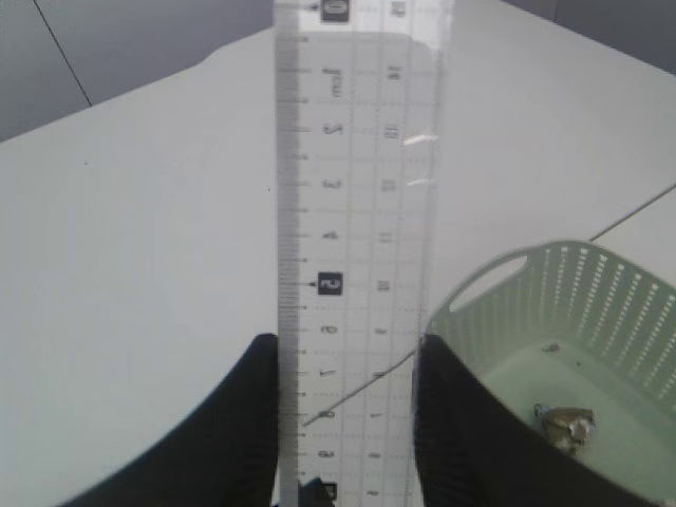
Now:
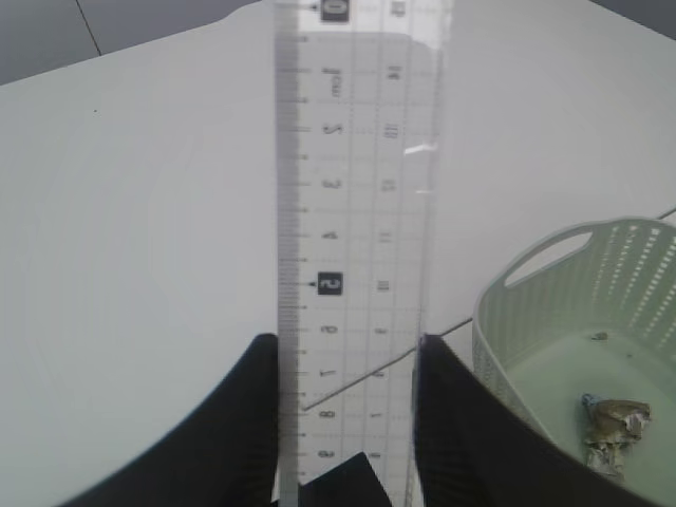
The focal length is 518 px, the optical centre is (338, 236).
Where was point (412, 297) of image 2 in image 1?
moved
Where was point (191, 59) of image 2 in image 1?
[173, 106]
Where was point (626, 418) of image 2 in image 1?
[571, 425]
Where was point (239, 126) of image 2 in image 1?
[218, 167]
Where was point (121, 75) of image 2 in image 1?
[108, 126]
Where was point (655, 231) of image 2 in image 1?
[584, 251]
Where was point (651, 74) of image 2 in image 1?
[603, 90]
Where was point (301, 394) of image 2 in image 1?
moved
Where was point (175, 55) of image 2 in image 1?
[158, 102]
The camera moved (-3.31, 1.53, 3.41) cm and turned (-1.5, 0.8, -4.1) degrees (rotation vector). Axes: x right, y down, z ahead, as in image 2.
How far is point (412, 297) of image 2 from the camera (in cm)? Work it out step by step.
Same point in image 1: it moved, so can't triangulate
Depth by eye ≈ 11.1 cm
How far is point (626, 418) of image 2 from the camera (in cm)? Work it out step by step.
Same point in image 1: (571, 425)
Lens distortion: small
Without the rotation = (571, 425) rotated by (1.5, -0.8, 4.1) degrees = (547, 424)
Parallax in x = 547 − 626 = -79 px
Pixels from centre = 547 − 338 = 209 px
Depth = (focal length × move right − pixels from centre × move ahead) ÷ parallax = (518 × (-3.31) − 209 × 3.41) ÷ (-79) = (-1714.58 − 712.69) ÷ (-79) = -2427.27 ÷ (-79) = 30.7 cm
